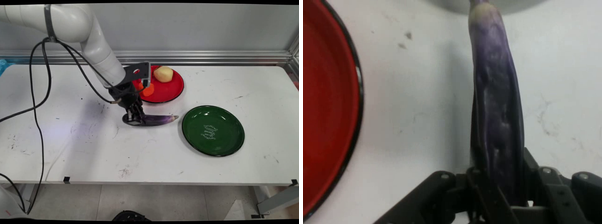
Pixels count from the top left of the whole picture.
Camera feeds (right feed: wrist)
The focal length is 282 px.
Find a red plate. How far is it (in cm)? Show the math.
Location: (326, 107)
Edges: (333, 9), (333, 188)
Apparent size = 188 - 9 = 179 px
Real size ≈ 14.8 cm
Distance from the camera = focal length * real size / apparent size = 282 * 14.8 / 179 = 23.3 cm
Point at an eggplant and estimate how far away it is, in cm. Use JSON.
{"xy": [497, 117], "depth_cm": 16.1}
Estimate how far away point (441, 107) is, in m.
0.257
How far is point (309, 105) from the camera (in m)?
0.253
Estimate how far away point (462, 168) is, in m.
0.252
